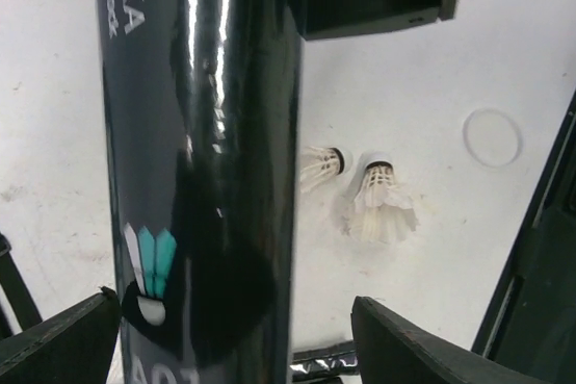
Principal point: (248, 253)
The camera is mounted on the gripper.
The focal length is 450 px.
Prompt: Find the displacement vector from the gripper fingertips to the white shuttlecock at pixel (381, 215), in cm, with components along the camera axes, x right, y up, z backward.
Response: (13.2, 5.2, -28.0)

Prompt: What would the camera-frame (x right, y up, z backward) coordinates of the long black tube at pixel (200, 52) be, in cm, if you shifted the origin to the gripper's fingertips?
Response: (-0.8, 7.0, 3.1)

